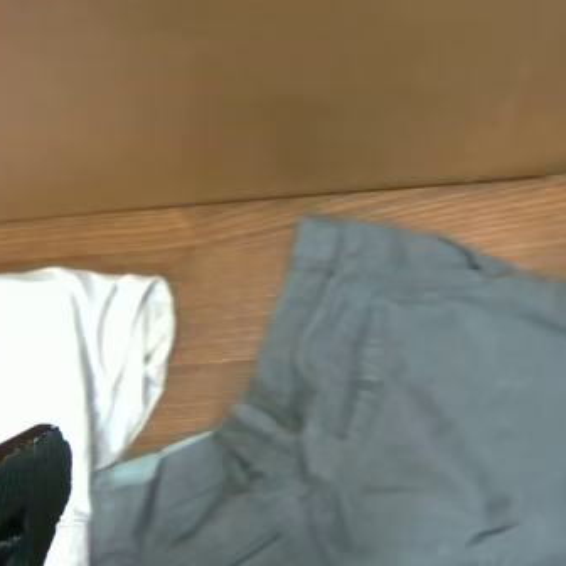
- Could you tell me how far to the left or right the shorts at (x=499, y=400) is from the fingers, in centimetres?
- right: 14.9 centimetres
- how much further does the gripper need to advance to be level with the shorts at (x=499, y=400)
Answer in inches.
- 12.4 inches
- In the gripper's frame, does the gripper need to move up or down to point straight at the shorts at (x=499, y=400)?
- down
